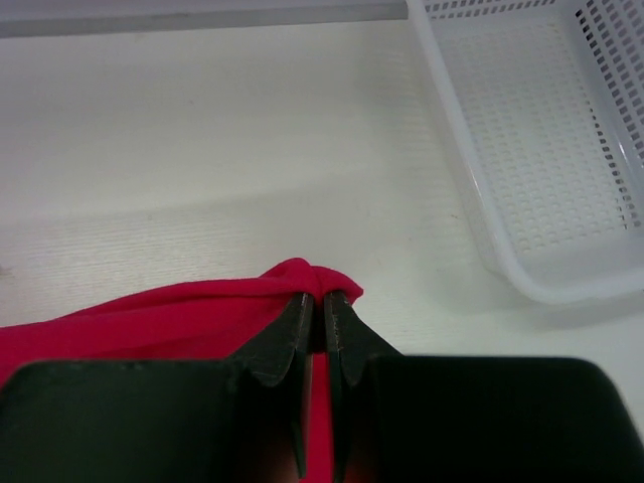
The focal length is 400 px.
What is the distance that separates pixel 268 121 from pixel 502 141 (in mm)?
248

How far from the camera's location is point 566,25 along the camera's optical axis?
0.455 m

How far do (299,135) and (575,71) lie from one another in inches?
12.68

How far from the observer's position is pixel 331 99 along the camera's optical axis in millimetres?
422

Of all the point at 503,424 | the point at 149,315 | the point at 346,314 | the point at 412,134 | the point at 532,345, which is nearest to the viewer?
the point at 503,424

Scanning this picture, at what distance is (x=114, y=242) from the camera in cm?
37.6

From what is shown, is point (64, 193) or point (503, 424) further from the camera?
point (64, 193)

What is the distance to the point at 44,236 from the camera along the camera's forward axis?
14.71 inches

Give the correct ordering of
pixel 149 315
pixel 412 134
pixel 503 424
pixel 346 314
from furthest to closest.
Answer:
pixel 412 134, pixel 149 315, pixel 346 314, pixel 503 424

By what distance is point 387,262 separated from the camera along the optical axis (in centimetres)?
38.3

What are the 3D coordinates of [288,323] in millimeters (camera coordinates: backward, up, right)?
(-103, -22, -8)

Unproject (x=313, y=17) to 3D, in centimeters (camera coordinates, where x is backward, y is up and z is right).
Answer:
(-45.5, 25.7, -0.6)

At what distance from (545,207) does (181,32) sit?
432 millimetres

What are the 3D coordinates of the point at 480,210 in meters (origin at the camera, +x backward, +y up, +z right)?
(-0.297, 0.022, 0.122)

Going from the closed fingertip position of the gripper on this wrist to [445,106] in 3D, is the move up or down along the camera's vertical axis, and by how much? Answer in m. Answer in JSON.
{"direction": "up", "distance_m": 0.127}

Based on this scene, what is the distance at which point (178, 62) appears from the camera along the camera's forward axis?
0.424 m

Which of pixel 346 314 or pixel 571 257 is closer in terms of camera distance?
pixel 346 314

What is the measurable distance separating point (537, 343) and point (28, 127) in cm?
54.6

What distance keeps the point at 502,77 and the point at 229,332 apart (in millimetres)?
426

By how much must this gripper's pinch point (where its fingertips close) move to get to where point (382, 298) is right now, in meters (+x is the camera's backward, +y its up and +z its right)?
(-0.226, -0.034, 0.061)

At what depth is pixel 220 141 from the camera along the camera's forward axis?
0.405m

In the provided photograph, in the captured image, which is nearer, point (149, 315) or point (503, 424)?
point (503, 424)

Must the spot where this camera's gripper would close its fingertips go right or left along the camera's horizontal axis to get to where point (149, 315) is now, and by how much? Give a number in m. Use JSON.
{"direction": "left", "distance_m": 0.069}

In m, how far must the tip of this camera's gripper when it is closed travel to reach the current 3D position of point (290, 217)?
0.245

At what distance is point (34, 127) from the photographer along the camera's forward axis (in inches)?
15.71

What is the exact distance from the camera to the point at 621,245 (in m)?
0.397

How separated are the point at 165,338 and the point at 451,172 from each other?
33.7 cm
